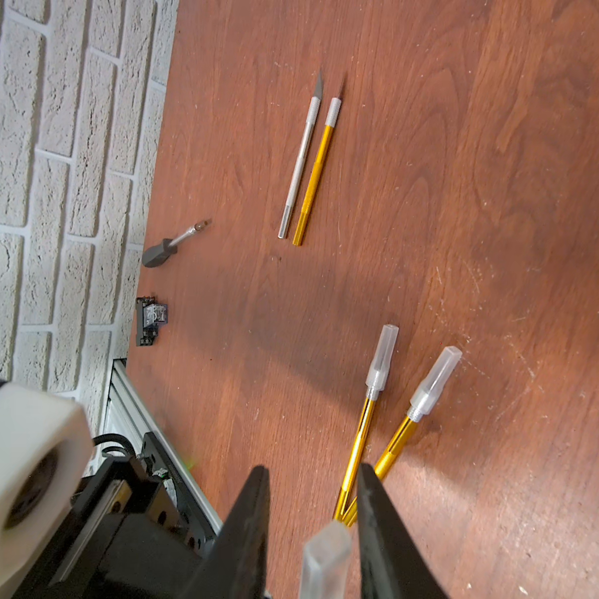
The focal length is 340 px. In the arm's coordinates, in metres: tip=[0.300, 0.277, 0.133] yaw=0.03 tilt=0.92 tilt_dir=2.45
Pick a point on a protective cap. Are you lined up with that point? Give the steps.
Protective cap: at (431, 388)
Spot straight below the gripper: (475, 410)
Gap right in the picture ~ -0.021 m
Gap up in the picture ~ 0.010 m
Picture right, in the arm's axes = (cos(yaw), sin(yaw)) = (cos(0.03), sin(0.03)) = (1.000, 0.030)
Picture up, in the arm's axes = (-sin(yaw), cos(yaw)) = (-0.030, 1.000)
Move = gap right * picture right + gap up * picture up = -0.021 * (1.000, 0.030) + 0.010 * (-0.030, 1.000) = (-0.021, 0.009) m
Target = tip + move = (0.300, 0.277) + (-0.021, 0.009) = (0.279, 0.286) m
Length of the move = sqrt((-0.021)**2 + 0.009**2) = 0.023 m
Lined up (within 0.02 m)? 0.023 >= 0.02, so no
